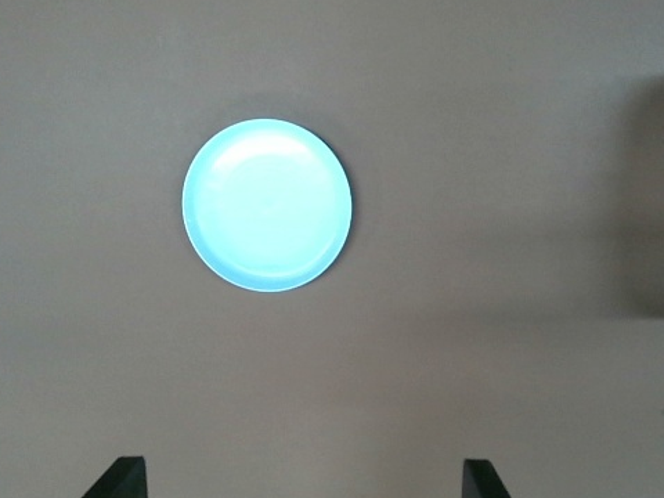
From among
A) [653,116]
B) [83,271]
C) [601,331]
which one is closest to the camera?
[653,116]

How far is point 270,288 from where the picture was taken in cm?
59.9

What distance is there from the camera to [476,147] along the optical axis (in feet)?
1.886

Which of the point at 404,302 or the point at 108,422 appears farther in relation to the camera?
the point at 108,422

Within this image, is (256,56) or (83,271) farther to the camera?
(83,271)

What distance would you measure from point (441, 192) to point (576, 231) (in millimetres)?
152

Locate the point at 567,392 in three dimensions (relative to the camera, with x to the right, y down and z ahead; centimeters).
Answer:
(27.3, 16.6, 60.5)

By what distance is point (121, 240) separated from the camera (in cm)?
62.2

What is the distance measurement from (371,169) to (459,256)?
0.448 feet

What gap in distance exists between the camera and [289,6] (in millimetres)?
570

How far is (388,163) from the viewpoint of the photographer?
58.5 cm

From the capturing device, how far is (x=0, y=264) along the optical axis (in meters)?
0.639

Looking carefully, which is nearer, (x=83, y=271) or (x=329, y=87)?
(x=329, y=87)

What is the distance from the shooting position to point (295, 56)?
22.71 inches

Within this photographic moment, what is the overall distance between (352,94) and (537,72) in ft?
0.628

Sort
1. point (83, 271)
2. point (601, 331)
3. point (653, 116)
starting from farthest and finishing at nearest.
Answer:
point (83, 271), point (601, 331), point (653, 116)

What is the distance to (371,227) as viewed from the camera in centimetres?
59.7

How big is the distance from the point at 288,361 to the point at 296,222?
0.166 metres

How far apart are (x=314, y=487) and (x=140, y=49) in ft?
1.793

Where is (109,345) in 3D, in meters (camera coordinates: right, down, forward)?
(-0.268, 0.117, 0.643)

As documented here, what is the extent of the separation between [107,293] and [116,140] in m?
0.178

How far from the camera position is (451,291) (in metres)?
0.599

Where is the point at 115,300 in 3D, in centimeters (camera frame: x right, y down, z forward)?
(-25.6, 6.2, 63.4)
